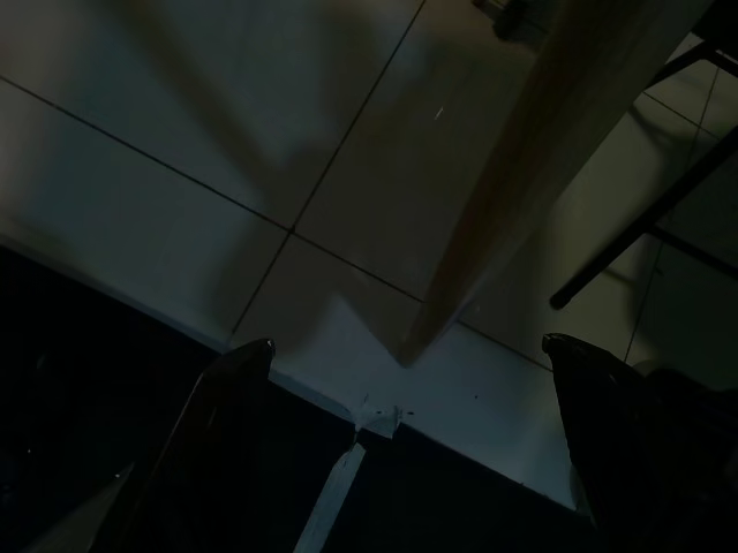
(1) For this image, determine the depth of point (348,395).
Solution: 0.648 m
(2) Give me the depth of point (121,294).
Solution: 0.634 m
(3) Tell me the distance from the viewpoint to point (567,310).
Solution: 0.745 m
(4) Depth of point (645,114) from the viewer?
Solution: 0.887 m
